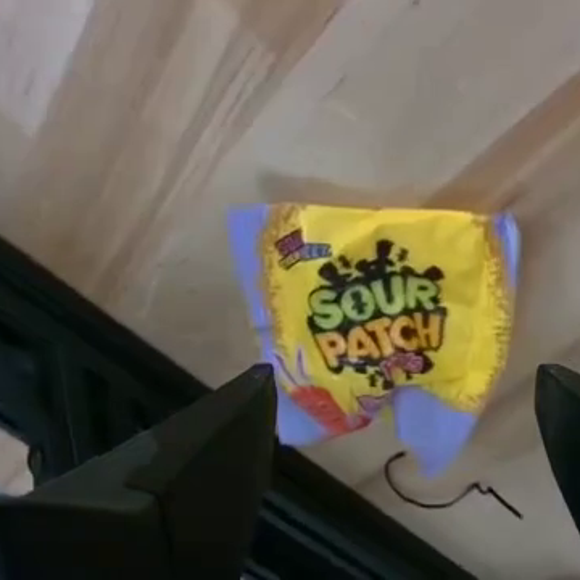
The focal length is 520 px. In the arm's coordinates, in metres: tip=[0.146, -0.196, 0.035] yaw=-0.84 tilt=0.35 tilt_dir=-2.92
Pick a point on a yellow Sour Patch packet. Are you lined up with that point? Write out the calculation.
Yellow Sour Patch packet: at (381, 329)
Going straight down, the gripper lands at: (421, 295)
Offset right in the image ~ -0.010 m
Offset up in the image ~ -0.011 m
Image right, in the arm's axes = (cos(yaw), sin(yaw)) = (cos(-0.84), sin(-0.84)) = (0.667, -0.745)
Image up, in the arm's axes = (-sin(yaw), cos(yaw)) = (0.745, 0.667)
Move = offset right * image right + offset up * image up = -0.010 * (0.667, -0.745) + (-0.011) * (0.745, 0.667) = (-0.015, 0.000) m
Goal = tip + move = (0.146, -0.196) + (-0.015, 0.000) = (0.131, -0.196) m
Length of the move = sqrt((-0.015)**2 + 0.000**2) = 0.015 m
Lined up (within 0.02 m)? 0.015 < 0.02, so yes
